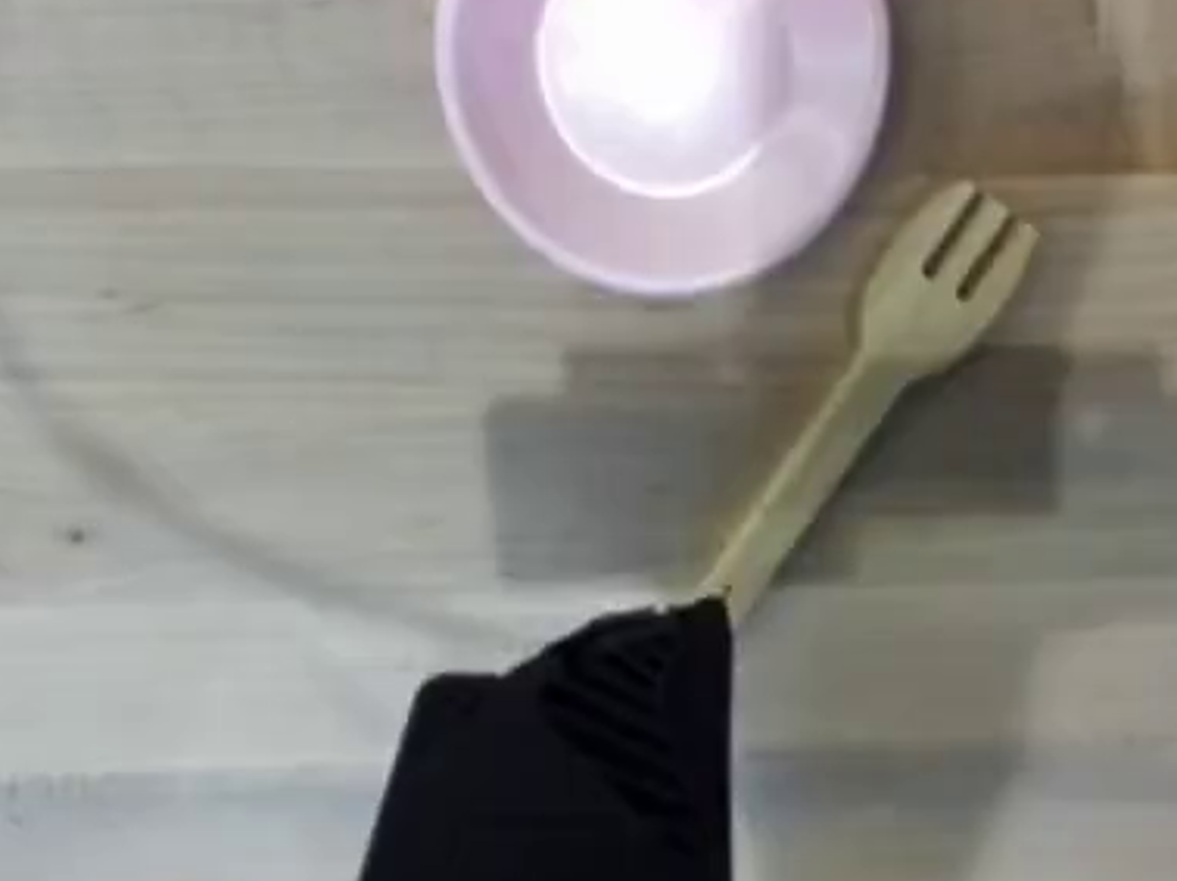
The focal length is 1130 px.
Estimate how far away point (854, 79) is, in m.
0.20
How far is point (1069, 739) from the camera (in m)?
0.29
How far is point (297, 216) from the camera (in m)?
0.22
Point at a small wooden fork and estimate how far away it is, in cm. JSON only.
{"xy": [963, 250], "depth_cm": 22.8}
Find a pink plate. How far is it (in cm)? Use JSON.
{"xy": [664, 98], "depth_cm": 20.7}
